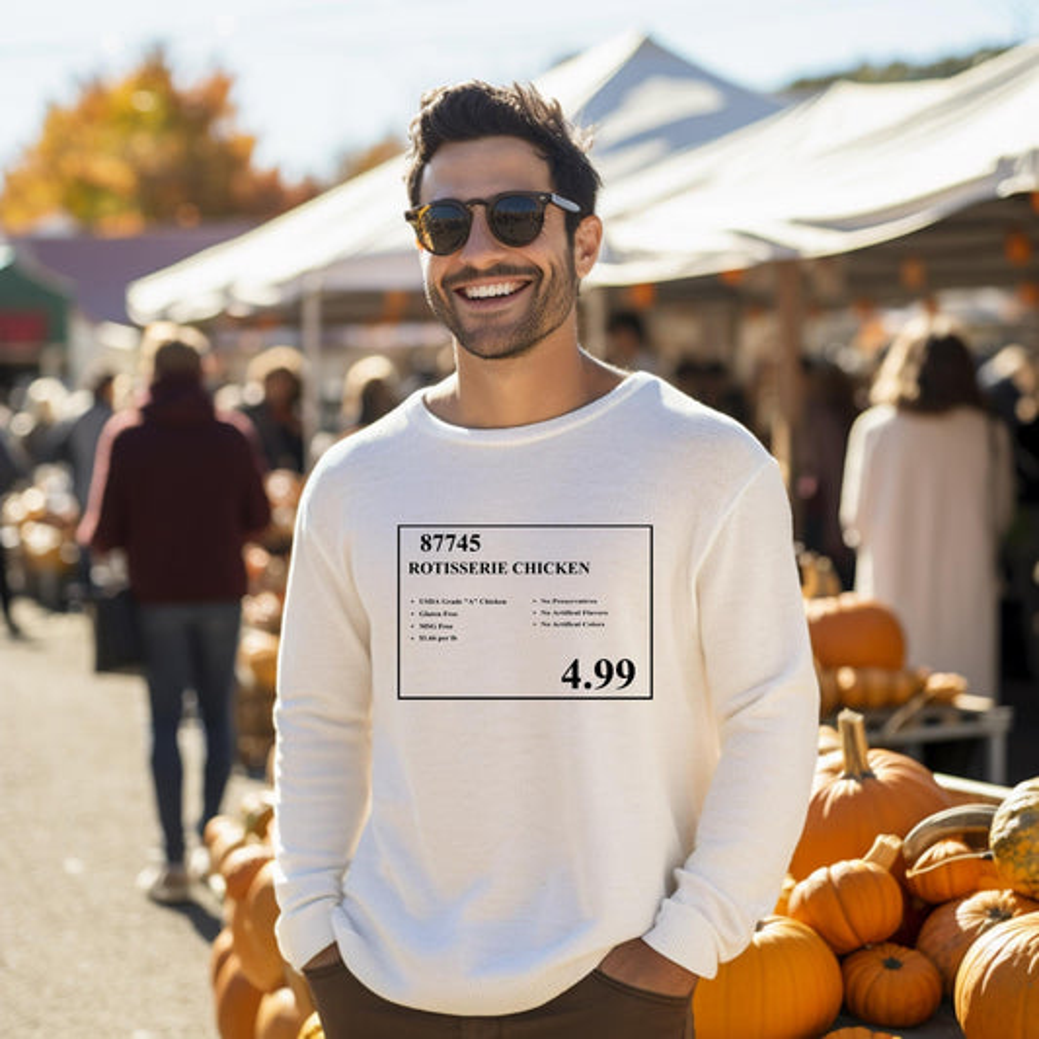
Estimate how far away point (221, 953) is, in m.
4.63
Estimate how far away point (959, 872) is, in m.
3.46
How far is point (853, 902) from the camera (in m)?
3.40
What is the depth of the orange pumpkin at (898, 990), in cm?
324.8
